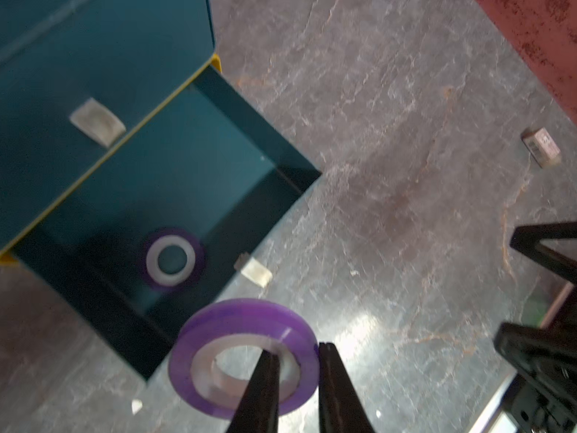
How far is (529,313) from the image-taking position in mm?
275

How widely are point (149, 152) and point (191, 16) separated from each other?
131 millimetres

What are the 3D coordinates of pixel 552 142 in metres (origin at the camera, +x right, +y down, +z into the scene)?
(0.337, -0.089, 0.301)

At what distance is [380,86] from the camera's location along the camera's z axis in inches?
11.69

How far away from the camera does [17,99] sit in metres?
0.107

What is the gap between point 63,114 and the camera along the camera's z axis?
0.125 meters

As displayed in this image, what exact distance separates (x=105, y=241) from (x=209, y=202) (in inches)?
3.61

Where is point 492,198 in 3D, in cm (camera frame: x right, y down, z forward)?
(25.2, -2.1, 29.4)

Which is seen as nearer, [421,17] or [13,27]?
[13,27]

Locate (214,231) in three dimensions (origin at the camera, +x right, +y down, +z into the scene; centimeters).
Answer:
(-7.0, 1.3, 24.0)

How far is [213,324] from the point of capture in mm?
81

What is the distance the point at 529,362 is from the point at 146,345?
23.3 centimetres

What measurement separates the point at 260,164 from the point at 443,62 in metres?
0.278

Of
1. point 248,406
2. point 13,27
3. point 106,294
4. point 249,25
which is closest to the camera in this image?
point 248,406

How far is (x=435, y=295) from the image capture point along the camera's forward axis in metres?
0.264

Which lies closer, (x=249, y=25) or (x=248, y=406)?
(x=248, y=406)

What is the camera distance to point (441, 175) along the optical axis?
28.9cm

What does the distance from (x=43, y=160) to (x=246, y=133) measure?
0.505 ft

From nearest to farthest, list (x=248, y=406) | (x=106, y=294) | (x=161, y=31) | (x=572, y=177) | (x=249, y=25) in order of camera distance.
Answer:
(x=248, y=406) < (x=161, y=31) < (x=106, y=294) < (x=249, y=25) < (x=572, y=177)

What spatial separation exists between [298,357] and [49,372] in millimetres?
244

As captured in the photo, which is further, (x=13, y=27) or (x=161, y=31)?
(x=161, y=31)

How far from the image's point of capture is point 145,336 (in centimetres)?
20.2

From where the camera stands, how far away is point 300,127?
0.273 meters
